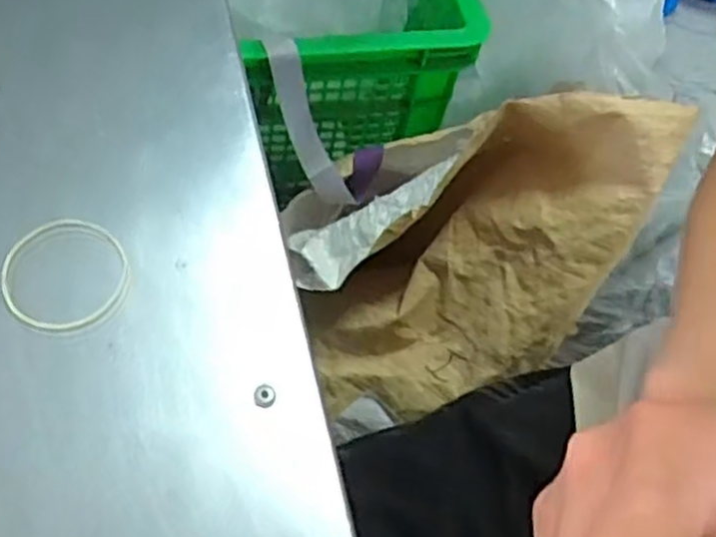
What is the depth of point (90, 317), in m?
0.340
